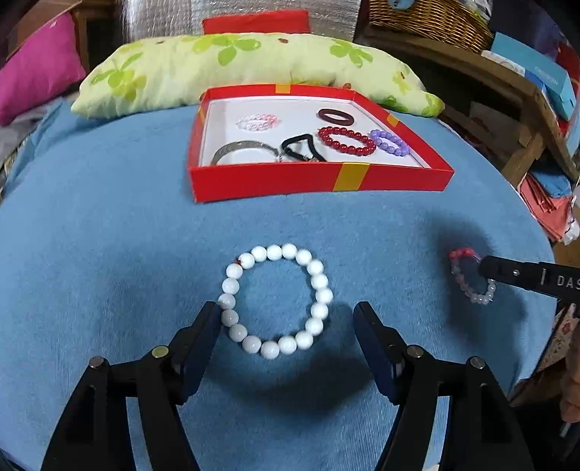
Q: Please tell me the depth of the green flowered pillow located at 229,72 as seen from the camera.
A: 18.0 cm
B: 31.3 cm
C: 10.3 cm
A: B
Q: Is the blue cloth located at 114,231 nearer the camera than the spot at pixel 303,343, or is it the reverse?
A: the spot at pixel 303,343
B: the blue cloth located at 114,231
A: A
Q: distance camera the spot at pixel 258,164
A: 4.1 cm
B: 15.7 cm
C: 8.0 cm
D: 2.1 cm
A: B
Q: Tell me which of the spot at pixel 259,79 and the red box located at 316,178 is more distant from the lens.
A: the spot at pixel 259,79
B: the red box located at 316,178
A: A
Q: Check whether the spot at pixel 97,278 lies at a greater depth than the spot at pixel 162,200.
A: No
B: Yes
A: A
